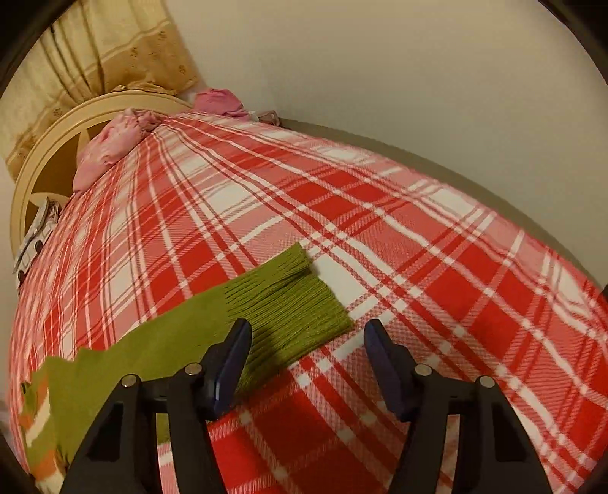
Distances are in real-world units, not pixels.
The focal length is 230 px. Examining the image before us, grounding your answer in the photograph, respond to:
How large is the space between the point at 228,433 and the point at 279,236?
5.93 inches

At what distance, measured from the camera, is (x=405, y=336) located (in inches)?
4.72

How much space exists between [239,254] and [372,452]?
171mm

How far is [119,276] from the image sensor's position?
216 mm

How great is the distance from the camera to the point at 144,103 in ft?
2.957

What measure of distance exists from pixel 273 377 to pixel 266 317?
3.8 cm

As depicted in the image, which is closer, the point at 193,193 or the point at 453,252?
the point at 453,252

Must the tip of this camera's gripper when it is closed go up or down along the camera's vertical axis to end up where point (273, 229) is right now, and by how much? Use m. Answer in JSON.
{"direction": "up", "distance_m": 0.064}

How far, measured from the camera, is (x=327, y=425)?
0.097 m

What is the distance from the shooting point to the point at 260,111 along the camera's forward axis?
1466 mm

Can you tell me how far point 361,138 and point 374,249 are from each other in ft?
3.781

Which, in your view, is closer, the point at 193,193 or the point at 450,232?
the point at 450,232

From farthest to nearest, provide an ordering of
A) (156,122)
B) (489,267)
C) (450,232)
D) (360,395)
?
(156,122), (450,232), (489,267), (360,395)

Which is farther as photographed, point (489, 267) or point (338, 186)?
point (338, 186)

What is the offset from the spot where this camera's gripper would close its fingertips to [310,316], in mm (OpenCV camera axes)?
(1, -4, 7)

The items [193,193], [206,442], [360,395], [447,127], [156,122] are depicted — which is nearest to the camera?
[206,442]

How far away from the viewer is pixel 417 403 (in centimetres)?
5.7

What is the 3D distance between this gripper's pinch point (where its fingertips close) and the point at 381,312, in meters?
0.045

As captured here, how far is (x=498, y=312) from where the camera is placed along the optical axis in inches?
4.42

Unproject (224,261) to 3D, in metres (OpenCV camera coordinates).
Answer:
(-0.068, 0.000, 0.187)

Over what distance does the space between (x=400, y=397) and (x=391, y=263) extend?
0.350ft

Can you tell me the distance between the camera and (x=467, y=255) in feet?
0.484

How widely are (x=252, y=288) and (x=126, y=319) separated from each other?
5.80 inches

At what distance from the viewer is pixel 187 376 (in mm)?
64

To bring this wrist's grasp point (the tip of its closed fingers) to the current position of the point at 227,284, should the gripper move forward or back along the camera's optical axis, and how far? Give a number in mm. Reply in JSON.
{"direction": "forward", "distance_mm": 38}

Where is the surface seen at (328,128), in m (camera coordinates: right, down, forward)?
(0.139, -0.808, 1.234)

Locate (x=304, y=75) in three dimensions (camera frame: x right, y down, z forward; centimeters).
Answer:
(-0.8, -106.5, 101.4)
